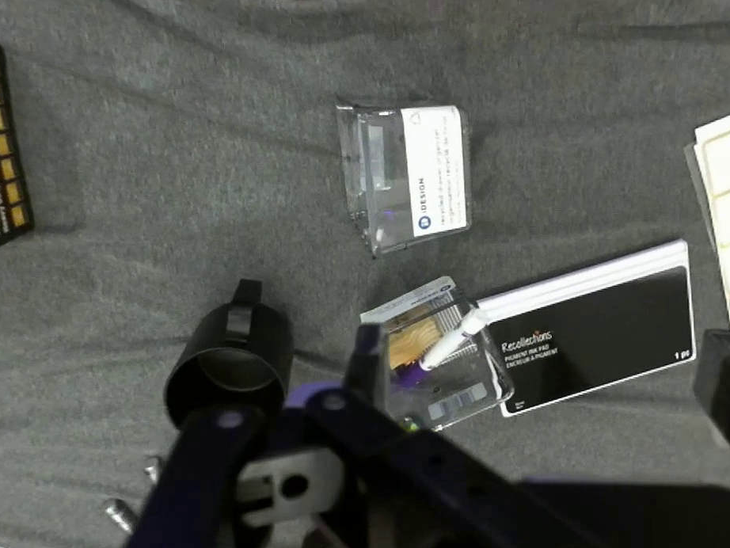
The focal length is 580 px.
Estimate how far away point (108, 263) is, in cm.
47.7
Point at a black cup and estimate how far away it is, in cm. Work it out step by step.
Position in the image: (231, 371)
Endpoints: (181, 356), (292, 345)
Size in the image = √((292 - 181)² + (356 - 345)²) = 112 px
Real size ≈ 8.7 cm
Depth = focal length · real size / size in the image = 580 · 8.7 / 112 = 45.1 cm
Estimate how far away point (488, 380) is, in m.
0.541
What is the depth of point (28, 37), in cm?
40.6
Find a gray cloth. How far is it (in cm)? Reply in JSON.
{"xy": [175, 90], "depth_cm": 43.3}
